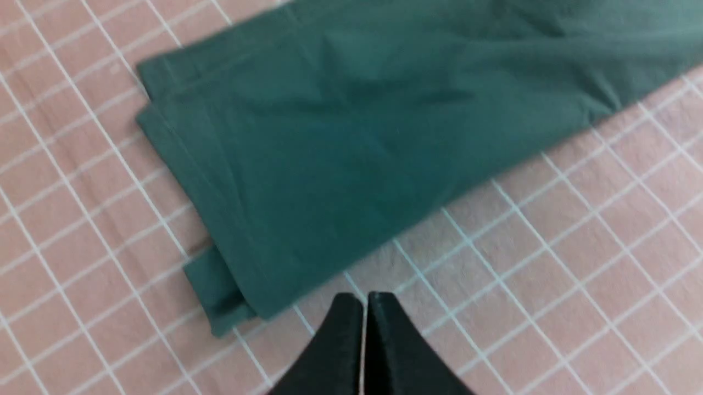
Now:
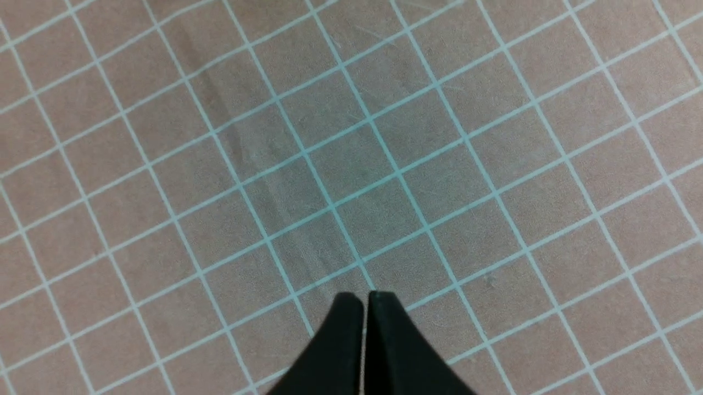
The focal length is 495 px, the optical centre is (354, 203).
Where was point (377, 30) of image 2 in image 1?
hidden
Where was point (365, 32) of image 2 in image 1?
hidden
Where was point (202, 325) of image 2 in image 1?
out of view
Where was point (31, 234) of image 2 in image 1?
out of view
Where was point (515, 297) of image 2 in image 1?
out of view
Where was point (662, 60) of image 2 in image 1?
[622, 366]
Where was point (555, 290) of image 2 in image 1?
out of view
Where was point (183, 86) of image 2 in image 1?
out of view
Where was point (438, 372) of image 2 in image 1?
on the gripper
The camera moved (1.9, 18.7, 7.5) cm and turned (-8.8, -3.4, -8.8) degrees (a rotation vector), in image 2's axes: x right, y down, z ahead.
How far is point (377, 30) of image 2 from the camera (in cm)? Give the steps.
Same point in image 1: hidden, so can't triangulate
Depth by eye ≈ 32.1 cm
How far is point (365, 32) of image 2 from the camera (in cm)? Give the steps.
Same point in image 1: hidden, so can't triangulate
Depth by eye ≈ 32.1 cm
